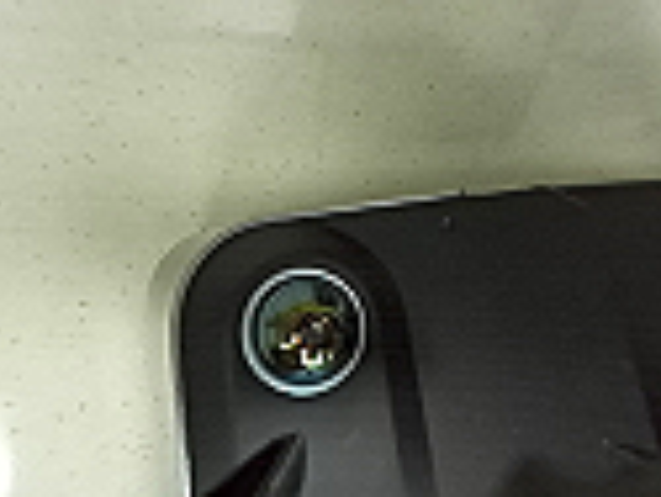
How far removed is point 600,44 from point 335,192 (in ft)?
1.463

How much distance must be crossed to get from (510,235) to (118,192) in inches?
15.16

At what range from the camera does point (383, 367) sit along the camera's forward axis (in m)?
0.213

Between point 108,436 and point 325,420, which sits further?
point 108,436

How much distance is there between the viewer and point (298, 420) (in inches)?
7.95

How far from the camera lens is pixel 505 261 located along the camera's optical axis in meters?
0.236

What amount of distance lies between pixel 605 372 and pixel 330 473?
147 mm

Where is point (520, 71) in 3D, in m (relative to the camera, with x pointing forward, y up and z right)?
(0.604, 0.231, 0.248)

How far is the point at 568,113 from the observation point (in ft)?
2.009

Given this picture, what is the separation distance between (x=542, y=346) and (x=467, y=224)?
0.071m

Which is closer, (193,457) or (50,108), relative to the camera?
(193,457)

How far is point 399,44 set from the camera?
1.866ft

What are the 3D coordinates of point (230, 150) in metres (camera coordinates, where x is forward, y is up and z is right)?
(0.511, 0.102, -0.103)

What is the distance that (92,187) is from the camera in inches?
18.88

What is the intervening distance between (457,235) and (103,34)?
443 mm

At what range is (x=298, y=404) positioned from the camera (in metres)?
0.203

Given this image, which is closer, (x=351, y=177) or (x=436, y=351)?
(x=436, y=351)

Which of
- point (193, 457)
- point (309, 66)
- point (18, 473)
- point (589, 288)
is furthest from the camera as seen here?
point (309, 66)

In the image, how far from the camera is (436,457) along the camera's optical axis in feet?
0.684

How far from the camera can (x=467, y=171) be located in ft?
1.861

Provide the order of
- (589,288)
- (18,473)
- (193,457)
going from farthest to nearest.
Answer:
1. (18,473)
2. (589,288)
3. (193,457)

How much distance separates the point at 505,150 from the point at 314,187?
24.9 centimetres

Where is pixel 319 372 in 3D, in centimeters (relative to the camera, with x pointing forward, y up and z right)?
(19.7, -5.1, -0.4)
